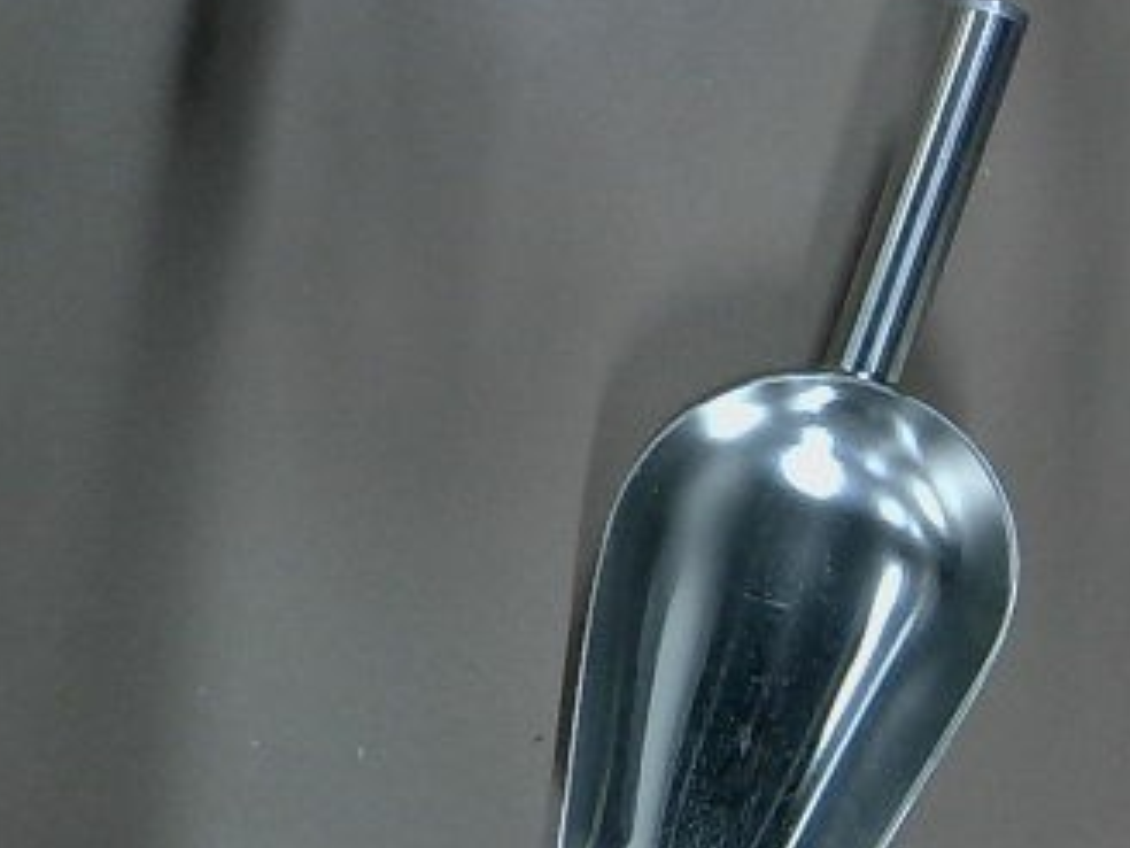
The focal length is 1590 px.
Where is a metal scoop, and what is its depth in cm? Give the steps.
Location: (804, 584)
Endpoints: (713, 399), (1015, 572)
Size in pixels = √((1015 − 713)² + (572 − 399)²) = 348 px
True size ≈ 8.1 cm
Distance from the camera = focal length × true size ÷ size in pixels = 1590 × 8.1 ÷ 348 = 37.0 cm
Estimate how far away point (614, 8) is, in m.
0.42
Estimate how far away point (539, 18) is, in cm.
42.4
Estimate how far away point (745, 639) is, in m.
0.39
